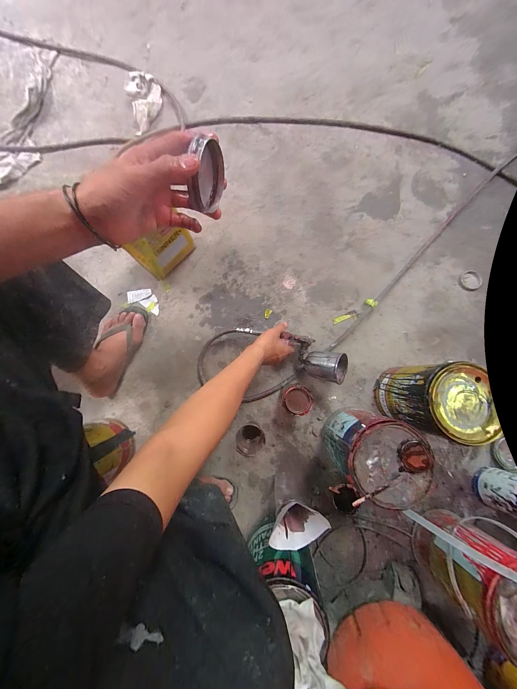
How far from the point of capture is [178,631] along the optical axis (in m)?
0.225

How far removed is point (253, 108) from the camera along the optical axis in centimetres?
79.6

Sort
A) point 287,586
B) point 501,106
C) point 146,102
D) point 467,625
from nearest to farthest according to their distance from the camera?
1. point 287,586
2. point 467,625
3. point 146,102
4. point 501,106

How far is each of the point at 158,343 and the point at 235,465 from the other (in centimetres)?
41.9

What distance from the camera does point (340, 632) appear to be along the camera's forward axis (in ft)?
1.669

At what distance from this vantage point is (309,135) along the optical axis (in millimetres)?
768

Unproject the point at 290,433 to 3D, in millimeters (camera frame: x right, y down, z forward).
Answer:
(90, 253, 649)

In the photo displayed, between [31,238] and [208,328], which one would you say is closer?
[31,238]

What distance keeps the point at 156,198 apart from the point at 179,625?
1.545 ft

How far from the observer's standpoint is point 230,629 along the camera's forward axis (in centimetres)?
22.8

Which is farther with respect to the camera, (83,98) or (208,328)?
(83,98)

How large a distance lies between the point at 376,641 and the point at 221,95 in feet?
5.180

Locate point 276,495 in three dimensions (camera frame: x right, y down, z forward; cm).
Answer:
(4.9, 40.5, 61.1)

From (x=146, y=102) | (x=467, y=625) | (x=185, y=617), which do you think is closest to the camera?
(x=185, y=617)

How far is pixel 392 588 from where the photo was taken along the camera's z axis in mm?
566

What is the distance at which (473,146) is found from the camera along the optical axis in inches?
31.00

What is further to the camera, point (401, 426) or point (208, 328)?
point (208, 328)

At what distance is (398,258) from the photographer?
28.41 inches

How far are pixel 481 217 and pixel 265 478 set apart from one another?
1066mm

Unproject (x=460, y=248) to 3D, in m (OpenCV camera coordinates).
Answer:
(0.652, -0.312, 0.738)

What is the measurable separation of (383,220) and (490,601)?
0.929 meters

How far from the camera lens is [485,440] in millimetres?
451

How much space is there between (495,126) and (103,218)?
131.6 cm
